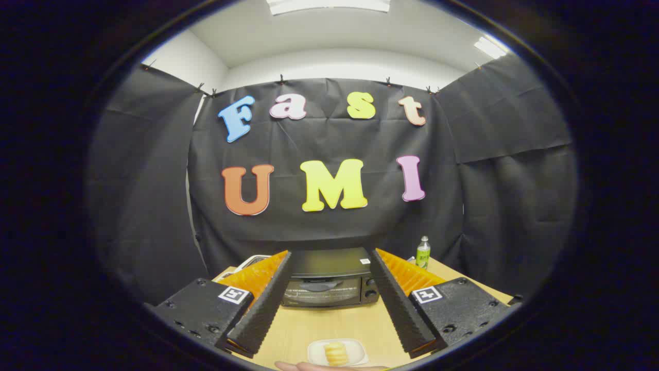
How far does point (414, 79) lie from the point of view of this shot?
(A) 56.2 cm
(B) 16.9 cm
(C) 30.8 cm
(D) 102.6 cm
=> (D)
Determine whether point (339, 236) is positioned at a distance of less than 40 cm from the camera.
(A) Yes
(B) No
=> (B)
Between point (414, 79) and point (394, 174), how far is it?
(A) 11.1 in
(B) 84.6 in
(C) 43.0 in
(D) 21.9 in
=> (C)
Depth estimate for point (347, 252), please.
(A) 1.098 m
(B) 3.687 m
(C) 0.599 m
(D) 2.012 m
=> (C)
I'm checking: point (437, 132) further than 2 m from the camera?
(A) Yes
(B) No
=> (B)
